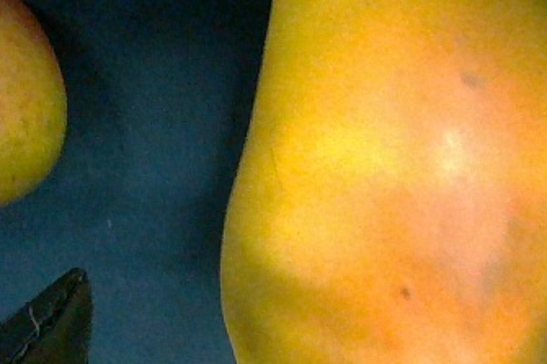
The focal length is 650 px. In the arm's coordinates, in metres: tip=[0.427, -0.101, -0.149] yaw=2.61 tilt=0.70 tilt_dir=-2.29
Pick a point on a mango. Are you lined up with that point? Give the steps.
Mango: pixel (402, 162)
Where the gripper would land, going straight down: (355, 297)
Error right in the picture ≈ 0.004 m
Error up in the picture ≈ 0.020 m
Picture right, in the arm's axes = (cos(yaw), sin(yaw)) = (cos(2.61), sin(2.61)) = (-0.862, 0.507)
Picture up, in the arm's axes = (-sin(yaw), cos(yaw)) = (-0.507, -0.862)
Move = error right × picture right + error up × picture up = 0.004 × (-0.862, 0.507) + 0.020 × (-0.507, -0.862) = (-0.014, -0.015) m
Target = tip + move = (0.427, -0.101) + (-0.014, -0.015) = (0.413, -0.116) m
Distance to move = √((-0.014)² + (-0.015)²) = 0.021 m
Lined up (within 0.02 m)? 0.021 ≥ 0.02, so no
